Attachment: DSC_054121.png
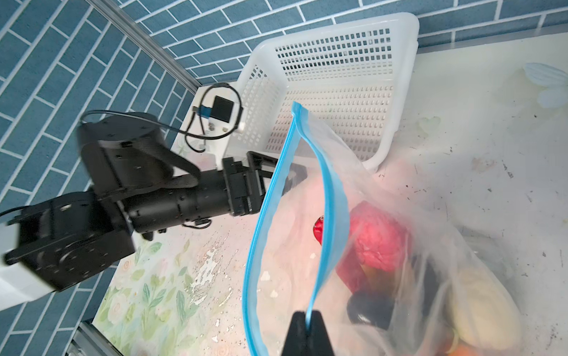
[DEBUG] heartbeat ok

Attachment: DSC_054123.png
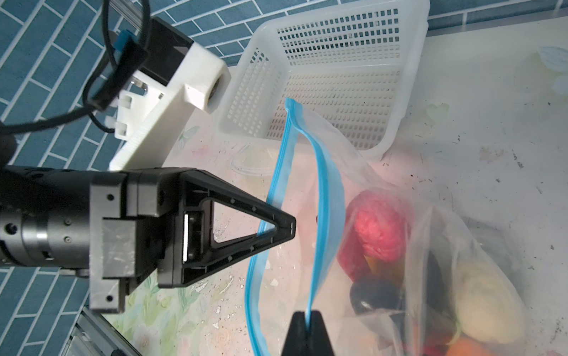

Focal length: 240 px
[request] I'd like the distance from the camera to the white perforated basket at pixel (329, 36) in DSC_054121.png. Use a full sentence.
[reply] The z-distance from the camera to the white perforated basket at pixel (329, 36) in DSC_054121.png is 464 millimetres.
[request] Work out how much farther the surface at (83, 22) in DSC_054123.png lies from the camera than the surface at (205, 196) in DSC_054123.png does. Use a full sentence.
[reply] Relative to the camera, the surface at (83, 22) in DSC_054123.png is deeper than the surface at (205, 196) in DSC_054123.png by 492 millimetres.
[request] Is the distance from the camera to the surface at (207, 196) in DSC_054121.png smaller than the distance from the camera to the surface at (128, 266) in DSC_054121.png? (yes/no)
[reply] yes
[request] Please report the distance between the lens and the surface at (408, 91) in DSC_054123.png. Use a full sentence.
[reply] The surface at (408, 91) in DSC_054123.png appears at a camera distance of 308 millimetres.
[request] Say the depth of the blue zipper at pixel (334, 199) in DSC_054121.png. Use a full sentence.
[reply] Judging by eye, the blue zipper at pixel (334, 199) in DSC_054121.png is 101 millimetres from the camera.
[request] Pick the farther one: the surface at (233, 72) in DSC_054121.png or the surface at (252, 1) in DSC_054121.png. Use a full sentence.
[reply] Of the two, the surface at (233, 72) in DSC_054121.png and the surface at (252, 1) in DSC_054121.png, the farther is the surface at (233, 72) in DSC_054121.png.
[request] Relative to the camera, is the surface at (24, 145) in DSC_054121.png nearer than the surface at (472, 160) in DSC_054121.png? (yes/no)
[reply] no
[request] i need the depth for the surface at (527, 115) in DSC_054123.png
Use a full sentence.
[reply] From where the picture was taken, the surface at (527, 115) in DSC_054123.png is about 314 millimetres away.
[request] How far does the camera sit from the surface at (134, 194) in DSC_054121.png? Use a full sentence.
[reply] The surface at (134, 194) in DSC_054121.png appears at a camera distance of 248 millimetres.
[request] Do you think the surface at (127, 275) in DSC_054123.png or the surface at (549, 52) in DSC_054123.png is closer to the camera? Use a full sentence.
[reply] The surface at (127, 275) in DSC_054123.png and the surface at (549, 52) in DSC_054123.png differ in depth, and the closer of them is the surface at (127, 275) in DSC_054123.png.
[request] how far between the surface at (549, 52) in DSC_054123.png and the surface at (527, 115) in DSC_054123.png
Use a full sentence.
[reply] The real-world distance between the surface at (549, 52) in DSC_054123.png and the surface at (527, 115) in DSC_054123.png is approximately 103 millimetres.
